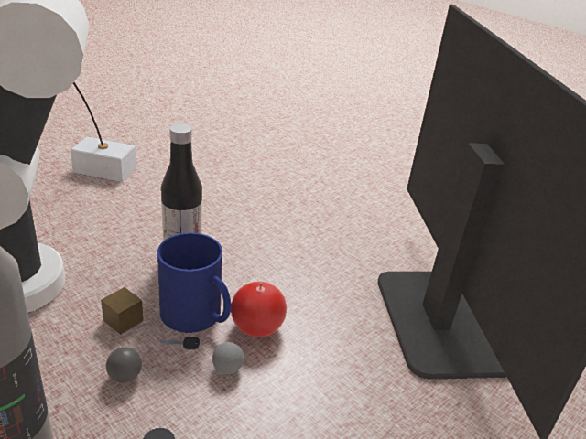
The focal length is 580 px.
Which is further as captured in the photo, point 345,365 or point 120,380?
point 345,365

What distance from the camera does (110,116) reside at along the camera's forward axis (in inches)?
53.36

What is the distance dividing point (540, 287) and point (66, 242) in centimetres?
70.9

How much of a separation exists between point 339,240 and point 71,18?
56.2cm

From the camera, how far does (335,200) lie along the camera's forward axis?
1.131 m

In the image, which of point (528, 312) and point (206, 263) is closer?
point (528, 312)

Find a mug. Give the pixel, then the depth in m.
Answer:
(191,288), 0.756 m

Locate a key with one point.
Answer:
(186, 342)

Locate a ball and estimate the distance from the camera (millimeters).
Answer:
(124,365), 693 millimeters

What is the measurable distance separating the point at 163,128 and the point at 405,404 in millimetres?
863

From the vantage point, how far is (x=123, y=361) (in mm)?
694

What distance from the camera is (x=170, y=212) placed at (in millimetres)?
847

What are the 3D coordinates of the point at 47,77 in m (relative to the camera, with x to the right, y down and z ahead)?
(-0.269, -0.156, 0.637)

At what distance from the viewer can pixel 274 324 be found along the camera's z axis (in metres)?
0.772

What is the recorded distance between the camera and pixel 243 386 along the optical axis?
72.9 centimetres

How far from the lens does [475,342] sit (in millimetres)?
821

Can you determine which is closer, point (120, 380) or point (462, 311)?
point (120, 380)

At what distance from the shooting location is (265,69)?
68.29 inches

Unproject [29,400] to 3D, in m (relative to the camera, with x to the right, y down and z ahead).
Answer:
(-0.260, 0.179, 0.574)

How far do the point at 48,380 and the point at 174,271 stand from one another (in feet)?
0.652
